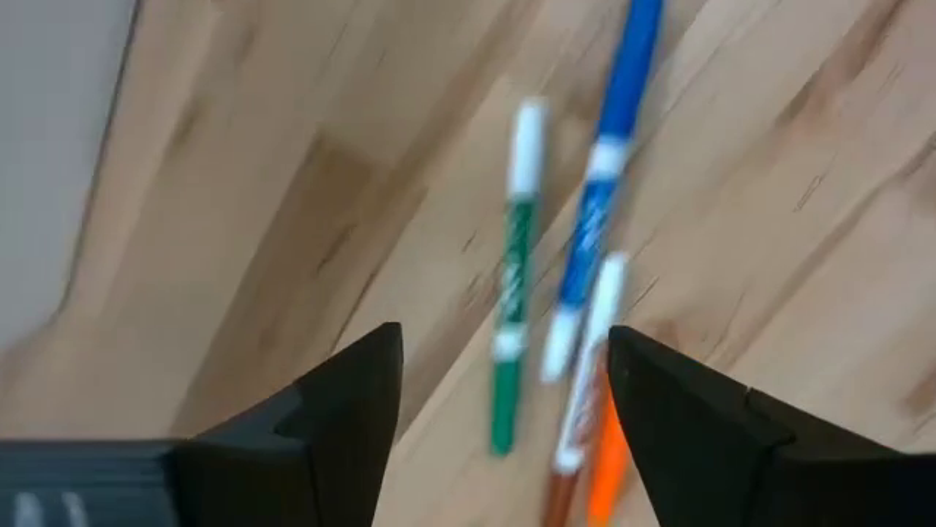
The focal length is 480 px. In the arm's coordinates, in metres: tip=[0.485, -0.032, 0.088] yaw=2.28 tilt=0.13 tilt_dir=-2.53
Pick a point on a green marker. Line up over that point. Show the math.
Green marker: pixel (511, 278)
Where the gripper would land: (498, 282)
Error right in the image: about 0.004 m
Error up in the image: about 0.002 m
Image right, in the arm's axes = (cos(yaw), sin(yaw)) = (cos(2.28), sin(2.28)) = (-0.651, 0.759)
Image up, in the arm's axes = (-sin(yaw), cos(yaw)) = (-0.759, -0.651)
Move = error right * image right + error up * image up = 0.004 * (-0.651, 0.759) + 0.002 * (-0.759, -0.651) = (-0.004, 0.002) m
New position = tip + move = (0.485, -0.032) + (-0.004, 0.002) = (0.481, -0.030) m
Distance to move = sqrt((-0.004)^2 + 0.002^2) = 0.004 m
Already lined up (within 0.02 m)? 0.004 < 0.02, so yes
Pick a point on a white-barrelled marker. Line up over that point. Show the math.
White-barrelled marker: pixel (585, 372)
Where the gripper would land: (498, 282)
Error right in the image: about 0.033 m
Error up in the image: about -0.036 m
Image right, in the arm's axes = (cos(yaw), sin(yaw)) = (cos(2.28), sin(2.28)) = (-0.651, 0.759)
Image up, in the arm's axes = (-sin(yaw), cos(yaw)) = (-0.759, -0.651)
Move = error right * image right + error up * image up = 0.033 * (-0.651, 0.759) + (-0.036) * (-0.759, -0.651) = (0.006, 0.048) m
New position = tip + move = (0.485, -0.032) + (0.006, 0.048) = (0.491, 0.016) m
Distance to move = sqrt(0.006^2 + 0.048^2) = 0.048 m
Already lined up (within 0.02 m)? 0.048 >= 0.02, so no
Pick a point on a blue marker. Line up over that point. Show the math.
Blue marker: pixel (607, 147)
Where the gripper would land: (498, 282)
Error right in the image: about 0.035 m
Error up in the image: about 0.047 m
Image right, in the arm's axes = (cos(yaw), sin(yaw)) = (cos(2.28), sin(2.28)) = (-0.651, 0.759)
Image up, in the arm's axes = (-sin(yaw), cos(yaw)) = (-0.759, -0.651)
Move = error right * image right + error up * image up = 0.035 * (-0.651, 0.759) + 0.047 * (-0.759, -0.651) = (-0.058, -0.004) m
New position = tip + move = (0.485, -0.032) + (-0.058, -0.004) = (0.427, -0.036) m
Distance to move = sqrt((-0.058)^2 + (-0.004)^2) = 0.058 m
Already lined up (within 0.02 m)? 0.058 >= 0.02, so no
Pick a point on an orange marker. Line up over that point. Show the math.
Orange marker: pixel (603, 472)
Where the gripper would land: (498, 282)
Error right in the image: about 0.045 m
Error up in the image: about -0.083 m
Image right, in the arm's axes = (cos(yaw), sin(yaw)) = (cos(2.28), sin(2.28)) = (-0.651, 0.759)
Image up, in the arm's axes = (-sin(yaw), cos(yaw)) = (-0.759, -0.651)
Move = error right * image right + error up * image up = 0.045 * (-0.651, 0.759) + (-0.083) * (-0.759, -0.651) = (0.034, 0.088) m
New position = tip + move = (0.485, -0.032) + (0.034, 0.088) = (0.519, 0.056) m
Distance to move = sqrt(0.034^2 + 0.088^2) = 0.094 m
Already lined up (within 0.02 m)? 0.094 >= 0.02, so no
